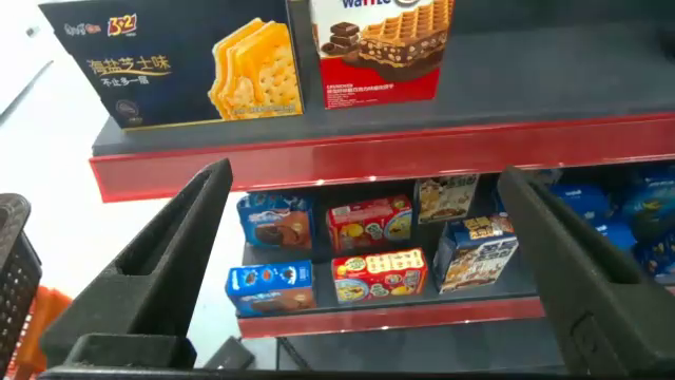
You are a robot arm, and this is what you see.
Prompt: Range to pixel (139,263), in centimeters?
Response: I'd say 8.4 cm.

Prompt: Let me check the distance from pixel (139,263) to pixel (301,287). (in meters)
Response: 0.476 m

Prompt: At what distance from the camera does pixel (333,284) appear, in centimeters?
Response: It's about 61.2 cm away.

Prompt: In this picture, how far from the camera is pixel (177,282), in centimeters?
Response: Looks like 8.6 cm.

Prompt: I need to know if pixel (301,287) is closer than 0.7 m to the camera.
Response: yes

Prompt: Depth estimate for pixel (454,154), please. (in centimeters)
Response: 29.1 cm, roughly.

